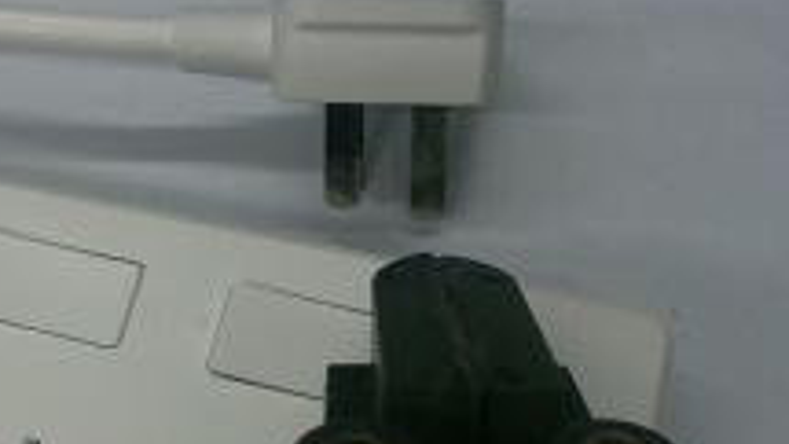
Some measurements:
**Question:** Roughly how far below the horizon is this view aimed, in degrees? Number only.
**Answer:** 69

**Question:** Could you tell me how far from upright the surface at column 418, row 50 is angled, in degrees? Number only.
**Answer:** 55

